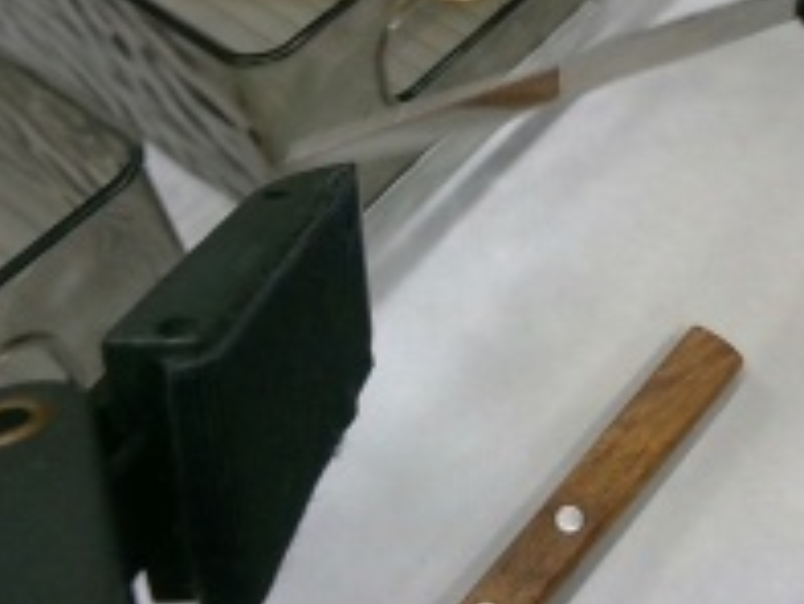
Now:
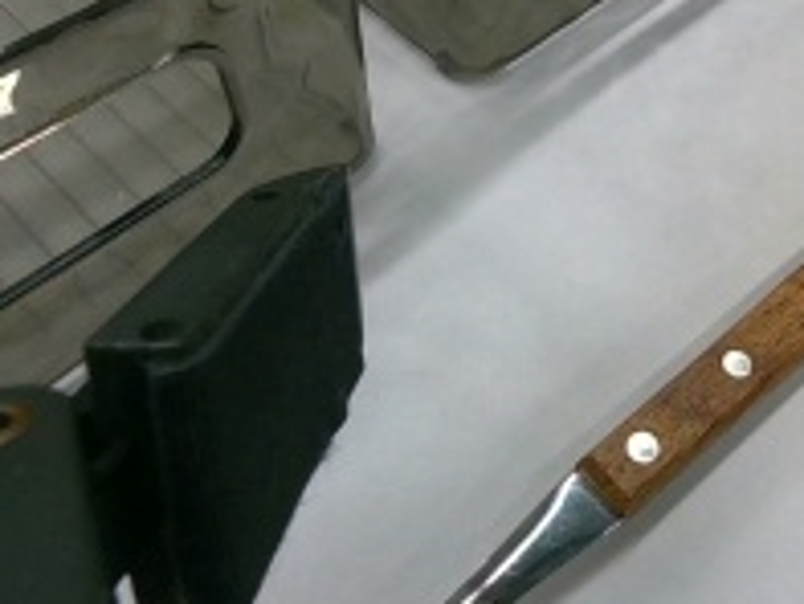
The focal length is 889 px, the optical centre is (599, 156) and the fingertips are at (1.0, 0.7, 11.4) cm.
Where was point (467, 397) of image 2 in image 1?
[330, 582]
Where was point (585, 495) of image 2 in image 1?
out of view
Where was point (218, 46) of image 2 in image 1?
[44, 333]
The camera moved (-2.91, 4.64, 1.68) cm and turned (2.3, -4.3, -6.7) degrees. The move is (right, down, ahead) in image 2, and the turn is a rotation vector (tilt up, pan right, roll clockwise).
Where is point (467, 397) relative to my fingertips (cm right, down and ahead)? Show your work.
Same point in image 1: (330, 582)
Lens distortion: small
With the camera's turn undone = (330, 582) rotated by (-2.3, 4.3, 6.7) degrees = (347, 586)
Shift in y = 586 − 397 = 189 px
Pixels from centre = 586 − 156 = 430 px
Depth = (focal length × move down − pixels from centre × move ahead) ÷ shift = (889 × 4.64 − 430 × 1.68) ÷ 189 = (4124.96 − 722.4) ÷ 189 = 3402.56 ÷ 189 = 18.0 cm
Right of the camera = (x − centre x) × depth ÷ focal length = (467 − 599) × 18.0 ÷ 889 = -2.7 cm
Down from the camera = (y − centre y) × depth ÷ focal length = (397 − 156) × 18.0 ÷ 889 = 4.9 cm
From the fingertips = (right, down, depth) − fingertips = (-2.7, 4.9, 18.0) − (1.0, 0.7, 11.4) = (-3.7, 4.2, 6.6) cm
Between the fingers? no
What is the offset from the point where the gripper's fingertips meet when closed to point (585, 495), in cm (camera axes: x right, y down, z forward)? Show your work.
Same point in image 1: out of view, so can't triangulate
Depth by eye ≈ 15.9 cm
Right of the camera = (x − centre x) × depth ÷ focal length = (585 − 599) × 15.9 ÷ 889 = -0.3 cm
Down from the camera = (y − centre y) × depth ÷ focal length = (495 − 156) × 15.9 ÷ 889 = 6.1 cm
From the fingertips = (right, down, depth) − fingertips = (-0.3, 6.1, 15.9) − (1.0, 0.7, 11.4) = (-1.3, 5.4, 4.5) cm
Between the fingers? no
